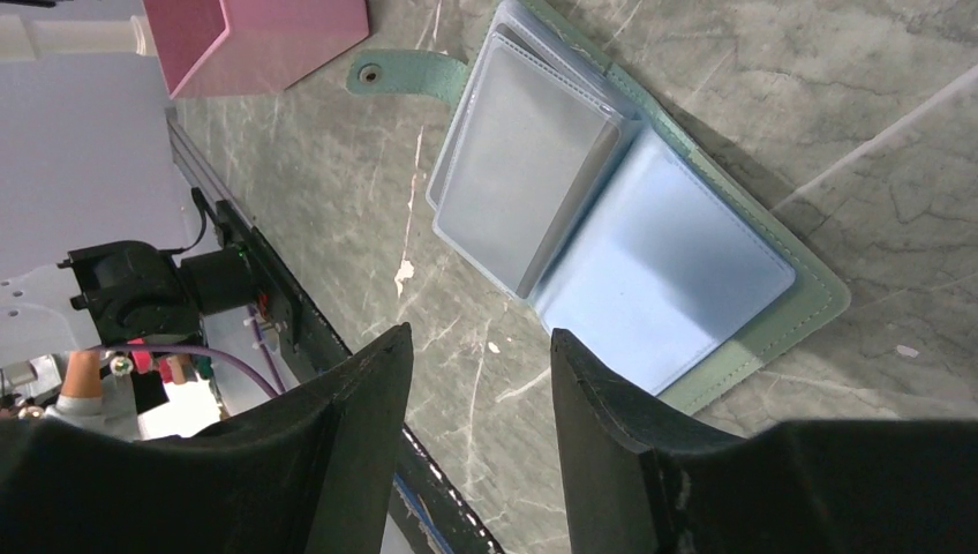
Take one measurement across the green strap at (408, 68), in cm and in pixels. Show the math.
True size ≈ 1.8 cm
Edge pixels: (405, 93), (411, 50)
Size in pixels = sqrt((411 - 405)^2 + (93 - 50)^2) = 43 px
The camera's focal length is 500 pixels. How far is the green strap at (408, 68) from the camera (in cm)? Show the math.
Distance = focal length * true size / size in pixels = 500 * 1.8 / 43 = 20.9 cm
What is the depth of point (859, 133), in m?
0.123
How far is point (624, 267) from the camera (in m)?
0.169
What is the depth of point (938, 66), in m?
0.109
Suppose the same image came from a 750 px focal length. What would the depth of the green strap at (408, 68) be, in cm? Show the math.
Distance = focal length * true size / size in pixels = 750 * 1.8 / 43 = 31.4 cm
